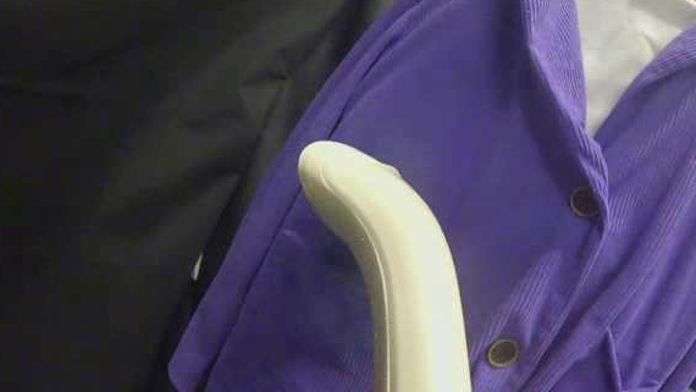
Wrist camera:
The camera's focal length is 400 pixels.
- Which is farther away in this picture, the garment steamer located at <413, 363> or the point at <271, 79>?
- My answer is the point at <271, 79>.
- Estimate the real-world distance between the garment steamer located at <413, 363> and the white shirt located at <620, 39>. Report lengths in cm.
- Somewhere around 29.3 centimeters.
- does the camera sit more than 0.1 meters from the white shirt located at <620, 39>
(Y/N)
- Y
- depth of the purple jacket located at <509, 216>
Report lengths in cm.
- That's 21.7 centimeters.
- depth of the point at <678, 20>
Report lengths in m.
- Maybe 0.211 meters.
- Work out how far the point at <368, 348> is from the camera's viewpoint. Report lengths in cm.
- The point at <368, 348> sits about 22.4 centimeters away.
